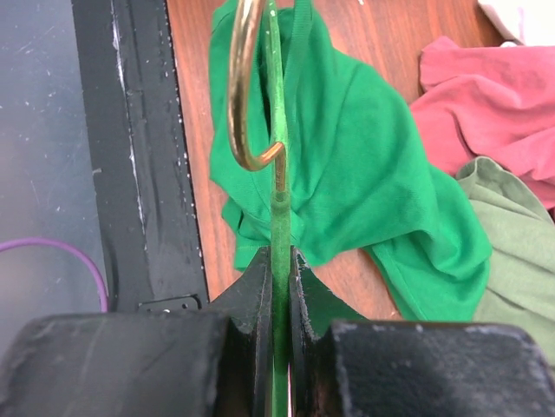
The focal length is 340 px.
Work out how far the spot at x=523, y=210 is from the camera's viewpoint. Reply in plain English. Looks like 319 millimetres.
Which one is closer to the lens, the spot at x=522, y=122 or the spot at x=65, y=142, in this image? Reply in plain English. Going with the spot at x=522, y=122.
Between the spot at x=320, y=29 and the spot at x=331, y=272, how far is it? Reply in plain English. The distance is about 258 millimetres.
How big is the depth gap between the spot at x=331, y=272 and the spot at x=430, y=186? Reply in plain English. That's about 76 millimetres.
The spot at x=267, y=225 is how far from the camera? Reply in plain English. 343 millimetres.
Taking depth into account, what's the distance between the spot at x=65, y=142 and the spot at x=522, y=122? Reply in plain English. The distance is about 498 millimetres.
